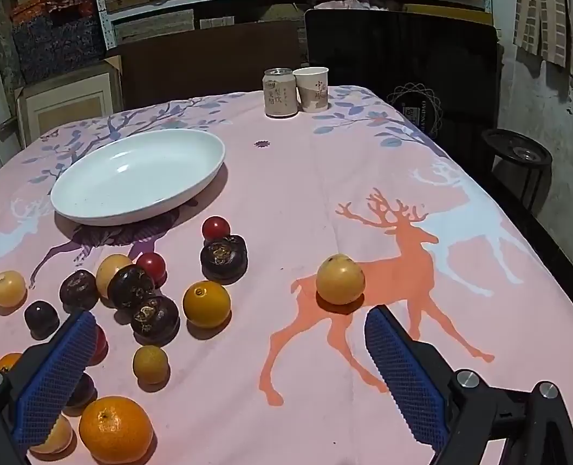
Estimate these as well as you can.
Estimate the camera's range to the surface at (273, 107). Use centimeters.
62.1

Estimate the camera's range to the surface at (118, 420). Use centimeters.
15.6

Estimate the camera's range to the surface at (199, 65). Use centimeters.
133.0

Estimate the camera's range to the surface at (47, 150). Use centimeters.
59.1

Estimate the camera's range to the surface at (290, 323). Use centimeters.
25.8

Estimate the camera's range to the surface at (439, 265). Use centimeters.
29.9

